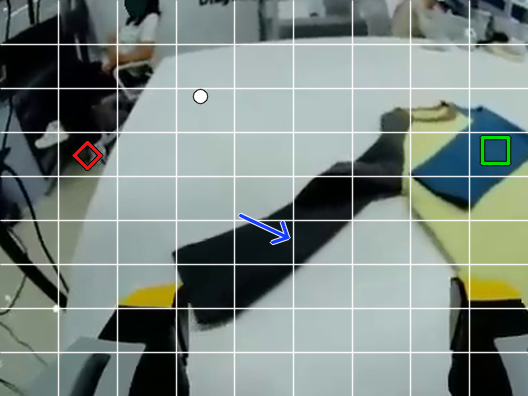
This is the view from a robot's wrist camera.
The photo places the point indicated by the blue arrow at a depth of 26.1 cm.
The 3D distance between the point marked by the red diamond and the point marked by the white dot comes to 186.6 cm.
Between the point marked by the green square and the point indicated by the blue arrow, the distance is 34.8 cm.
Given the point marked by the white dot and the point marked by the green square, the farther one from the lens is the point marked by the white dot.
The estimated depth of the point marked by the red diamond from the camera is 189.3 cm.
